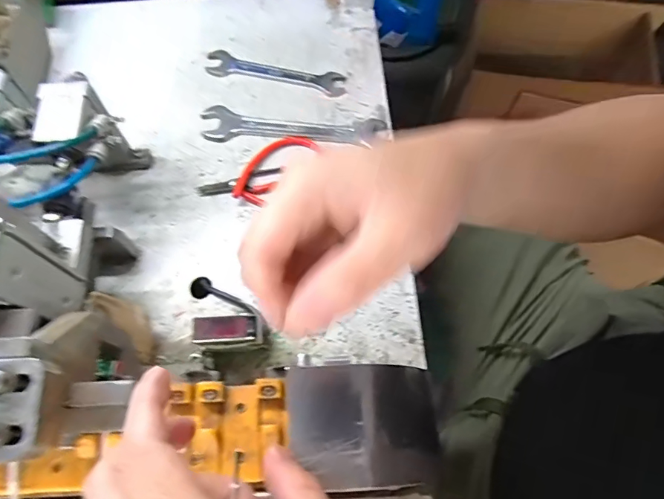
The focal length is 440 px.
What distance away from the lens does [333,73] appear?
1.672 ft

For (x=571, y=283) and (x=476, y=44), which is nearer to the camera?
(x=571, y=283)

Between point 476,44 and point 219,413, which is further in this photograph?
point 476,44

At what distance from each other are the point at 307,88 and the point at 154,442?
1.426 ft

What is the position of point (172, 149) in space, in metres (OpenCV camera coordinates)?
(-0.174, -0.107, 0.466)

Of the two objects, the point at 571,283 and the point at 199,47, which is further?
the point at 199,47

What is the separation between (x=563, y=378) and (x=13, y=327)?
18.99 inches

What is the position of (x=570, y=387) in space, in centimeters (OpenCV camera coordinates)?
(24.0, 14.1, 46.0)

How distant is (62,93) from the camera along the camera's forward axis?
0.360 m

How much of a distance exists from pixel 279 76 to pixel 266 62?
0.114 feet

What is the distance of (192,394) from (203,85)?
38.8cm

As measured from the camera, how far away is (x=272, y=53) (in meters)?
0.528

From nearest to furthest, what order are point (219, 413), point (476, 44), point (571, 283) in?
1. point (219, 413)
2. point (571, 283)
3. point (476, 44)

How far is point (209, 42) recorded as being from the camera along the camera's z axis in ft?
1.738

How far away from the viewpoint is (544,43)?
3.602ft

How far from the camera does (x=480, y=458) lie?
37.1 cm

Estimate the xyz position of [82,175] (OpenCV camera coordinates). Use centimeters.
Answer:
(-20.4, -6.1, 34.4)

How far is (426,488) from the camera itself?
0.770 ft

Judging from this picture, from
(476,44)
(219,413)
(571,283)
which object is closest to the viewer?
(219,413)

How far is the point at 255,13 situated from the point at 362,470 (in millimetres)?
533

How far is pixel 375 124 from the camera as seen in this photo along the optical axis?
480mm

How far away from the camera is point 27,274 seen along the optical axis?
237 mm

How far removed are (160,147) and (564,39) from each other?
1022mm
